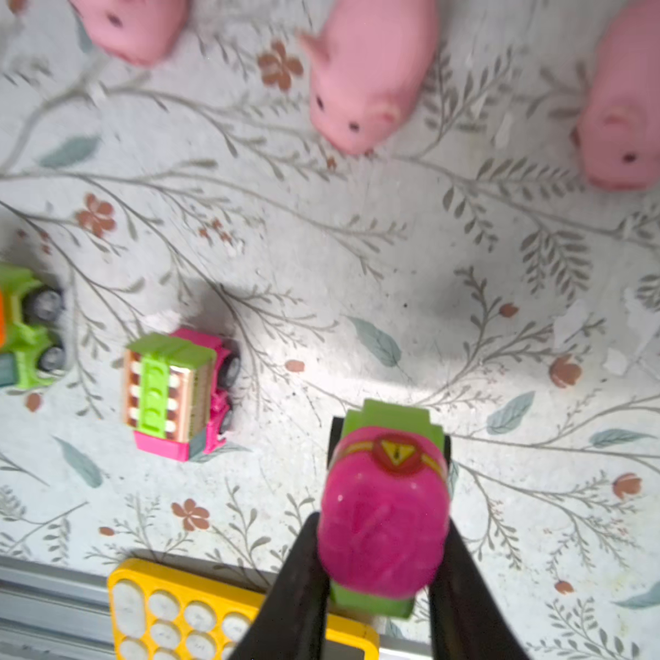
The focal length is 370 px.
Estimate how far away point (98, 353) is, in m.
0.159
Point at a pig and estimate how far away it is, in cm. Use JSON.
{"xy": [372, 49], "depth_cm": 9.7}
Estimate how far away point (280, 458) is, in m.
0.166
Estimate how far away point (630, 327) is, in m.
0.136
